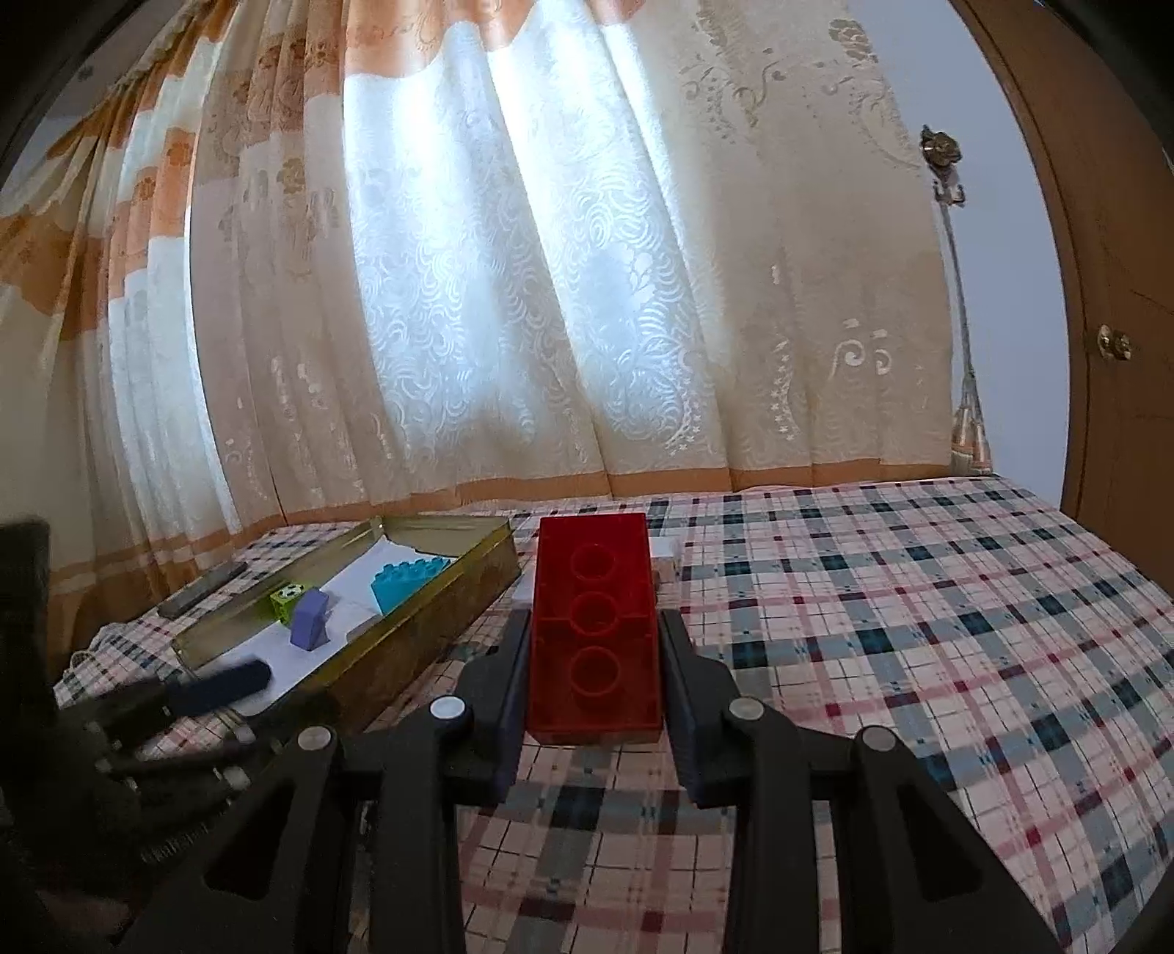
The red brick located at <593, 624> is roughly 31 mm across.
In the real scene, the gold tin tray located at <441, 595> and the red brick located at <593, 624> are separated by 227 mm, point to point.
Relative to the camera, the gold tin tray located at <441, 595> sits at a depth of 308 mm.
